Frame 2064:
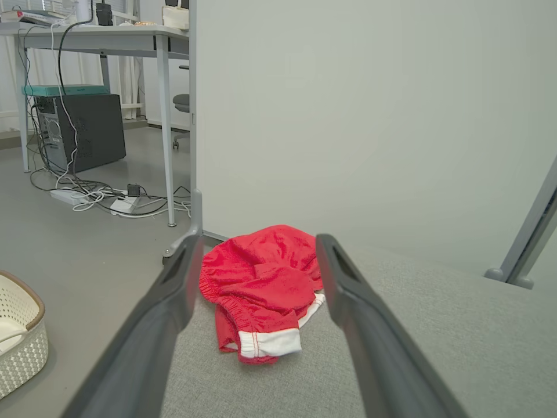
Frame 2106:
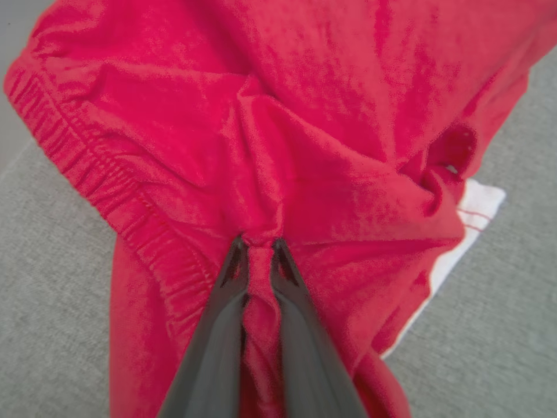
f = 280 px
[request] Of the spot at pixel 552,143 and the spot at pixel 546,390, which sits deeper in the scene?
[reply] the spot at pixel 552,143
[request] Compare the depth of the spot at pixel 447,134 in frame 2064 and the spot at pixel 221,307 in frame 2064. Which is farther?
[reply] the spot at pixel 447,134 in frame 2064
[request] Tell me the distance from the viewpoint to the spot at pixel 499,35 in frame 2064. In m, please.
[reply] roughly 0.605 m
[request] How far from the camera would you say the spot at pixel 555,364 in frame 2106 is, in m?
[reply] roughly 0.097 m
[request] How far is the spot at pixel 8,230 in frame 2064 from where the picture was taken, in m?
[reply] roughly 1.115 m
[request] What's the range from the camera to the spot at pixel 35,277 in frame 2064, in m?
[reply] roughly 0.877 m
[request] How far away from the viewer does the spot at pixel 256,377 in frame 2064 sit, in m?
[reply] roughly 0.260 m
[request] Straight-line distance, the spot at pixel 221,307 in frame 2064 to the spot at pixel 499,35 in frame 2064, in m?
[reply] roughly 0.766 m
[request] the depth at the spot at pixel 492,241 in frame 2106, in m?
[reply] roughly 0.107 m
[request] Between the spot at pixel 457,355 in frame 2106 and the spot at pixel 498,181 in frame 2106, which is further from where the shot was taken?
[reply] the spot at pixel 498,181 in frame 2106
